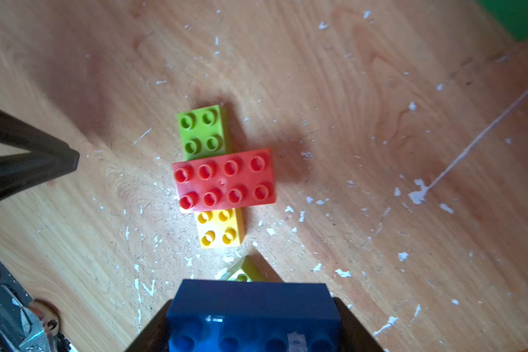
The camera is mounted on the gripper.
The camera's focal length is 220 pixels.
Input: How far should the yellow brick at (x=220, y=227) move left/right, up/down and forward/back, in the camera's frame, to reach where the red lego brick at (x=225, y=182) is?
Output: Right: 0.7 centimetres, then up: 3.1 centimetres, then back: 2.6 centimetres.
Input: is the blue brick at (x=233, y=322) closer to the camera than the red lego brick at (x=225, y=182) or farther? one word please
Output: Closer.
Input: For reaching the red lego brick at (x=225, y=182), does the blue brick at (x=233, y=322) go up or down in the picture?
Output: Up.
